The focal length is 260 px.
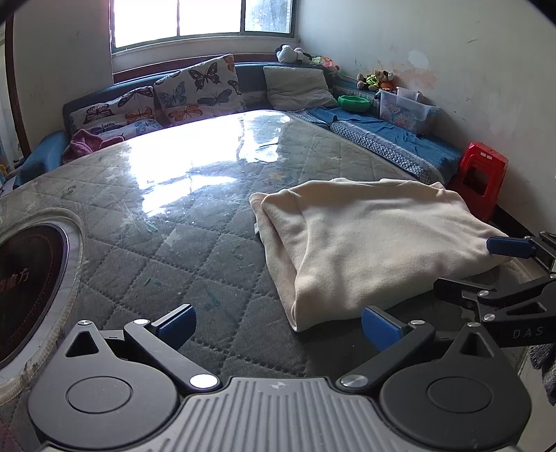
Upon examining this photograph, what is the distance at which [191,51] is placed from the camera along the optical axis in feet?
6.244

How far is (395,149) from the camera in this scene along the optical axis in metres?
1.344

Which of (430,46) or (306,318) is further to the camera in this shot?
(430,46)

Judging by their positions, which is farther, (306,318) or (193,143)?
(193,143)

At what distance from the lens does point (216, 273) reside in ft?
0.710

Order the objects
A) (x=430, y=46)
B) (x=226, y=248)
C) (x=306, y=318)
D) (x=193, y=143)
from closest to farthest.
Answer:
1. (x=306, y=318)
2. (x=226, y=248)
3. (x=193, y=143)
4. (x=430, y=46)

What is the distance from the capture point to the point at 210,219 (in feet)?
0.875

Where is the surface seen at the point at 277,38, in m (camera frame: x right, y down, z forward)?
(-0.029, -2.374, 2.277)

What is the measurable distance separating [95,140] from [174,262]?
1448mm

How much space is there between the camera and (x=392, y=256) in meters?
0.209

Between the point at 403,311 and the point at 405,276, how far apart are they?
0.101 feet

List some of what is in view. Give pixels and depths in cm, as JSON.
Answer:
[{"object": "quilted table", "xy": [181, 243], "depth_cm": 23.9}]

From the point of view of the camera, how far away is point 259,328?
0.181 meters

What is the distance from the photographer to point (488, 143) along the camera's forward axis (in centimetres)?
130.5

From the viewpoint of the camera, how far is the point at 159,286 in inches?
7.92

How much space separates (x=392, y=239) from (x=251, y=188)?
0.180m

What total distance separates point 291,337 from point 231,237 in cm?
11.7

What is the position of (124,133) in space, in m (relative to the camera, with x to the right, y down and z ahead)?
(-0.936, -0.670, 1.240)
